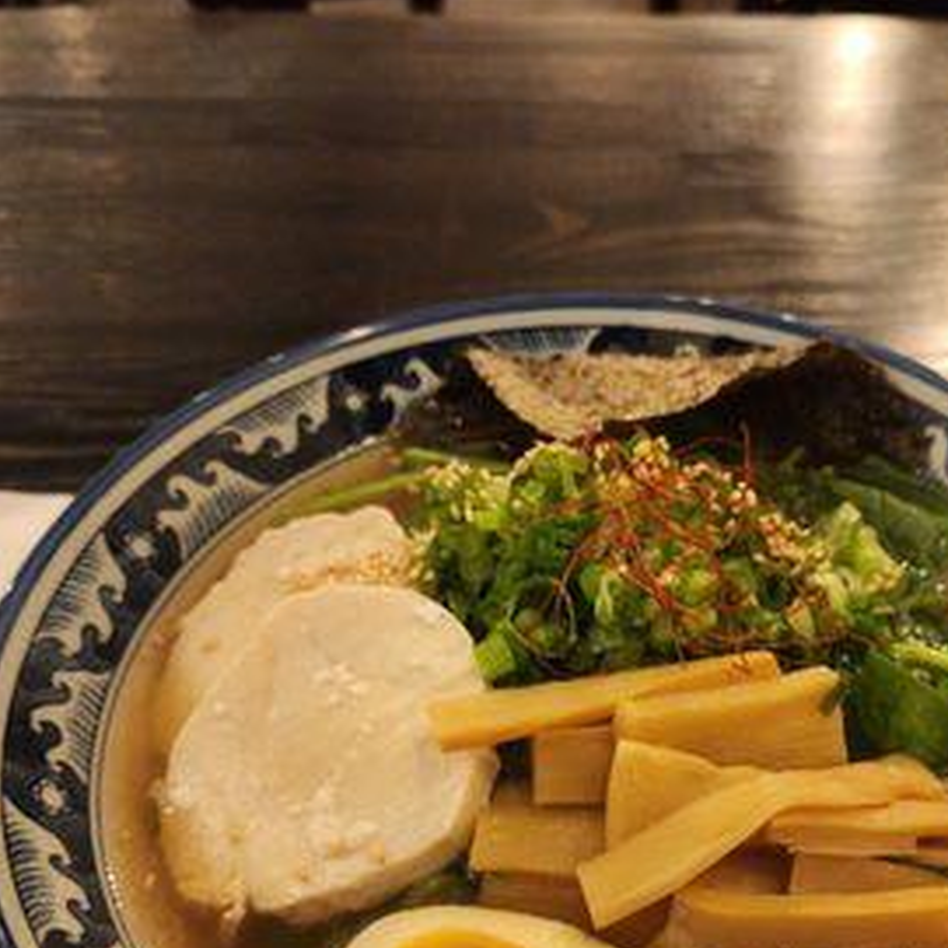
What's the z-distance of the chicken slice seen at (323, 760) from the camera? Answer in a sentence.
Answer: The chicken slice seen at (323, 760) has a depth from the camera of 14.7 in.
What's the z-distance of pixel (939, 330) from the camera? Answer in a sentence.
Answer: Pixel (939, 330) has a depth from the camera of 19.5 in.
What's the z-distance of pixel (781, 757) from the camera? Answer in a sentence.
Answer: Pixel (781, 757) has a depth from the camera of 14.1 in.
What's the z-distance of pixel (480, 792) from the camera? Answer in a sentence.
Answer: Pixel (480, 792) has a depth from the camera of 14.4 in.
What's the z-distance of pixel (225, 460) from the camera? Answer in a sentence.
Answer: Pixel (225, 460) has a depth from the camera of 15.6 in.
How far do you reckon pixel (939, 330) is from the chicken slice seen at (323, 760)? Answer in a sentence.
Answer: The estimated distance from the chicken slice seen at (323, 760) to pixel (939, 330) is 7.8 in.
